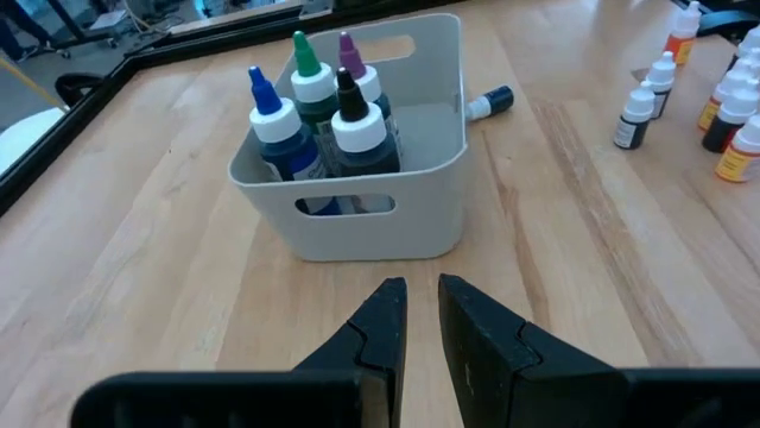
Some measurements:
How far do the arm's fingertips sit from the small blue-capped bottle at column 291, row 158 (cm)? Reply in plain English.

Estimated at 14.0 cm.

